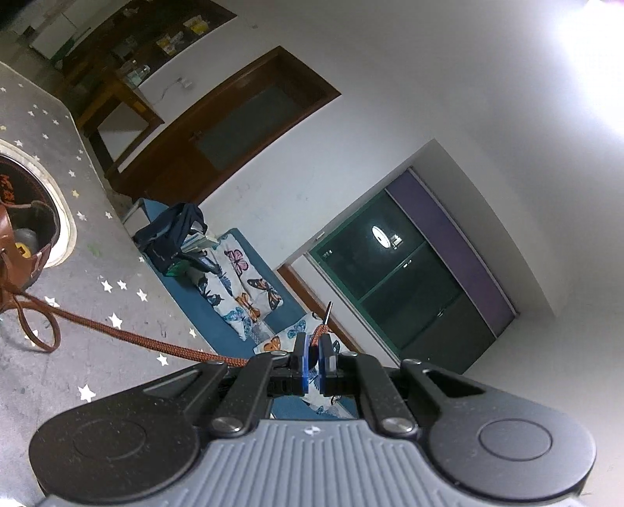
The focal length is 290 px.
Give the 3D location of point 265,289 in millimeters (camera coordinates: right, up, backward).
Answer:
(-306, -127, -1891)

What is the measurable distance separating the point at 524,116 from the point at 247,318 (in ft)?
8.24

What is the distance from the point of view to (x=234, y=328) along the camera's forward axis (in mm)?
1665

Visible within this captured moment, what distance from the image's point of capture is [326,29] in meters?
2.17

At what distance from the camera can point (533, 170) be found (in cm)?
176.8

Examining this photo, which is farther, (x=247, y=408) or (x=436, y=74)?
(x=436, y=74)

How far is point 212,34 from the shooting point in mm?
2206

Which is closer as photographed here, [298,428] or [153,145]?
[298,428]

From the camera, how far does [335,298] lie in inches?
106.56

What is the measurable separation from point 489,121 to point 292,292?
2188 millimetres

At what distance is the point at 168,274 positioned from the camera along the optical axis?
1.36 m

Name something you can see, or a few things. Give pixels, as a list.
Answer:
- lace [117, 332]

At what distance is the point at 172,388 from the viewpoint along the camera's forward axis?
6.9 cm

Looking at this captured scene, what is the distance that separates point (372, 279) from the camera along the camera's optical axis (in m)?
2.83

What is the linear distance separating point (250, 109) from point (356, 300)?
2159 mm

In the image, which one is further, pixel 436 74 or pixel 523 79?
pixel 436 74

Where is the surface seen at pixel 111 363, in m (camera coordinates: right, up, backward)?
(-0.262, -0.122, -0.298)

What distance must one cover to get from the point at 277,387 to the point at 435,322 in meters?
3.06
